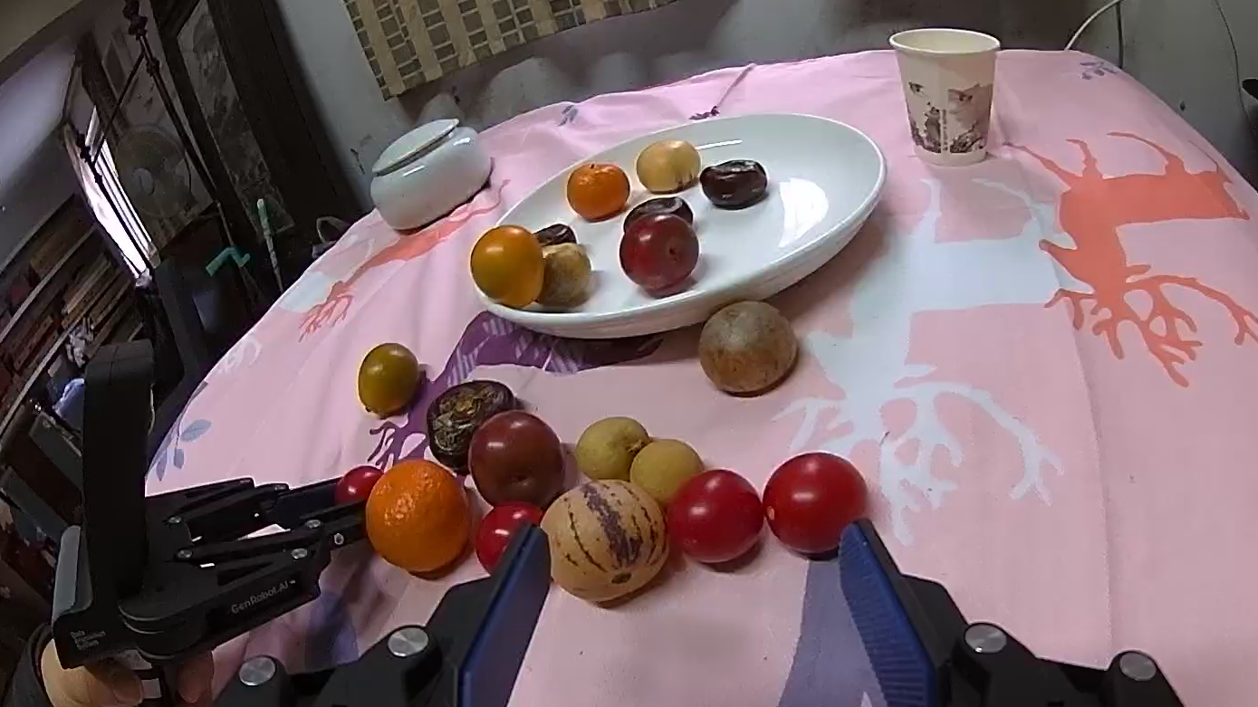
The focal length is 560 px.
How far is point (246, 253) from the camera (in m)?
1.362
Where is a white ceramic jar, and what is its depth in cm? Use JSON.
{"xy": [436, 167], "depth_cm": 48.5}
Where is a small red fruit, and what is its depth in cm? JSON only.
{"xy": [813, 498], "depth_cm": 16.1}
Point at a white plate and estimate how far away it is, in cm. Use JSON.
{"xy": [823, 167], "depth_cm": 33.5}
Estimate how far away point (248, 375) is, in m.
0.396
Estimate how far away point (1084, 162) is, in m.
0.273
